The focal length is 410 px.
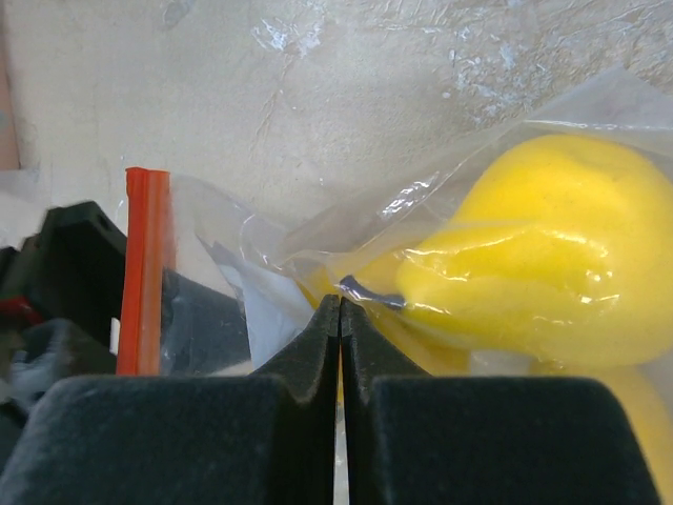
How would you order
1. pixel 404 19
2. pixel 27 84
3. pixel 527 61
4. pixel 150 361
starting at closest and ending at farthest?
1. pixel 150 361
2. pixel 527 61
3. pixel 404 19
4. pixel 27 84

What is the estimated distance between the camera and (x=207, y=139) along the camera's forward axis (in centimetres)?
26.1

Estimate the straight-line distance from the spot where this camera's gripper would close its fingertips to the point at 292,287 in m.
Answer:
0.03

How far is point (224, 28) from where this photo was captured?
0.766 feet

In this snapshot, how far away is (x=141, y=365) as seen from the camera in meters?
0.12

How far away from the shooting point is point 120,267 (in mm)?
172

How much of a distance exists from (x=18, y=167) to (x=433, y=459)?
50.5 centimetres

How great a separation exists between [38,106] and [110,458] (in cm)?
43.6

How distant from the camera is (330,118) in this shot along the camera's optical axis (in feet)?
0.70

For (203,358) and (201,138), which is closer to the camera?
(203,358)

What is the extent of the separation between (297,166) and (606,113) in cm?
14.7

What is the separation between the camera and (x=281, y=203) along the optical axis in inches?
9.57

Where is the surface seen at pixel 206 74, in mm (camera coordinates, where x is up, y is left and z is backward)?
(112, 83, -249)

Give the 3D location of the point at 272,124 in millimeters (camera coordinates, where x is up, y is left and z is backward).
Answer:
(75, 40, -233)

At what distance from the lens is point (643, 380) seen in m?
0.16

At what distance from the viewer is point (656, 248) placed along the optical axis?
0.427ft

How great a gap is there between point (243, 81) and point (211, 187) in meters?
0.07

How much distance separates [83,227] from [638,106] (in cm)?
21.3

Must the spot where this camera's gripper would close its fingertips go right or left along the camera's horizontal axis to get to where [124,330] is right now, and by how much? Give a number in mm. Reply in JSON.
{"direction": "left", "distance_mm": 66}

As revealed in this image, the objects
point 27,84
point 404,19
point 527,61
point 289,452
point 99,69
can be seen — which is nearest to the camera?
point 289,452

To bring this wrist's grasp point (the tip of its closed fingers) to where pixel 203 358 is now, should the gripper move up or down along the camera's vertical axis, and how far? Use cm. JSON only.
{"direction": "down", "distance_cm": 3.3}

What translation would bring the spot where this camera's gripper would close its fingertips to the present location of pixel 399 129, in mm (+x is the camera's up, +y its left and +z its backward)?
(77, -27, -46)

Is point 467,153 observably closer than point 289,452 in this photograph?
No

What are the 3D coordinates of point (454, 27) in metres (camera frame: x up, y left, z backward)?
(0.097, -0.047, -0.172)

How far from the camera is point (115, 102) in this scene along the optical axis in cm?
30.1

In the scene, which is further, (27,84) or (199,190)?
(27,84)

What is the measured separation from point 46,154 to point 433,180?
36.2 cm
